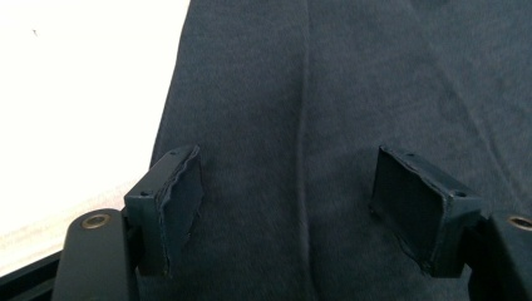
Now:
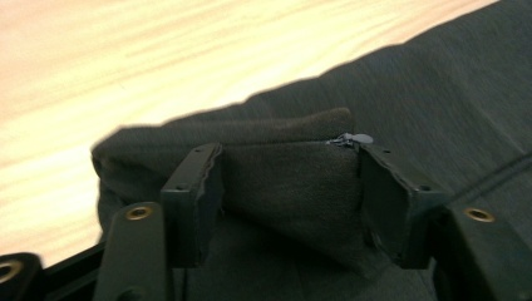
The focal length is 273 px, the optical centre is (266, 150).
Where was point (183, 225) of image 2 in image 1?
on the gripper
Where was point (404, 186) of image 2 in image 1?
on the gripper
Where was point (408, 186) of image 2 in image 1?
on the gripper
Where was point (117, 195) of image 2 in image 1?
out of view
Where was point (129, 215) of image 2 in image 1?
on the gripper
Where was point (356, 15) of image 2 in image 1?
out of view
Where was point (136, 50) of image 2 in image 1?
out of view
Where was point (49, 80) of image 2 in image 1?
out of view
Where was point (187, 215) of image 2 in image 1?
on the gripper
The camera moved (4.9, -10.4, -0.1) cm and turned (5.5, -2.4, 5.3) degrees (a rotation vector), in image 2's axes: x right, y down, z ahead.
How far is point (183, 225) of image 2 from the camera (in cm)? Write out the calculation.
Match in image 1: it moves with the camera, so can't triangulate
Depth ≈ 7.2 cm
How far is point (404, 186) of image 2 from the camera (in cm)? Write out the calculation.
Match in image 1: it moves with the camera, so can't triangulate
Depth ≈ 7.4 cm
